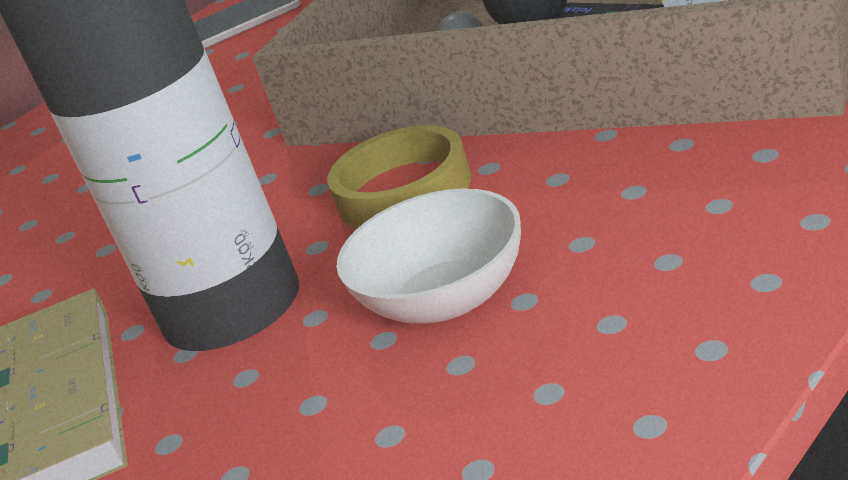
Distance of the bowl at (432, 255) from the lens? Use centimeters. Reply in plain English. The camera is separated from the bowl at (432, 255) by 64.8 centimetres.
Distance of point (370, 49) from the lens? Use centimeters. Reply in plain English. The camera is separated from point (370, 49) by 77.0 centimetres.
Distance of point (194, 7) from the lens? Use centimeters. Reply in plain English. The camera is separated from point (194, 7) by 120.8 centimetres.
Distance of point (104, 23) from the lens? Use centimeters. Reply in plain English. The camera is separated from point (104, 23) by 54.4 centimetres.
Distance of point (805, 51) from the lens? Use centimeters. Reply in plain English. The camera is separated from point (805, 51) by 65.2 centimetres.
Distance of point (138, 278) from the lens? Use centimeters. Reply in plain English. The camera is separated from point (138, 278) by 63.4 centimetres.
